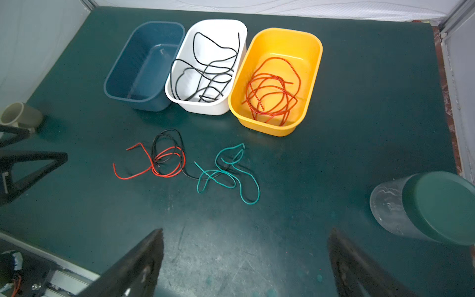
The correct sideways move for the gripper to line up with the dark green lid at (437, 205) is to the right.
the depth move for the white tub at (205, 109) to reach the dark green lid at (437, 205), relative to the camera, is closer
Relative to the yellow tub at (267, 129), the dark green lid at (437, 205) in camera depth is closer.
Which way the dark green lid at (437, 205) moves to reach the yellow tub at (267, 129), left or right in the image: left.
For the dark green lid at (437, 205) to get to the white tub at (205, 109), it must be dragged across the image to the left.
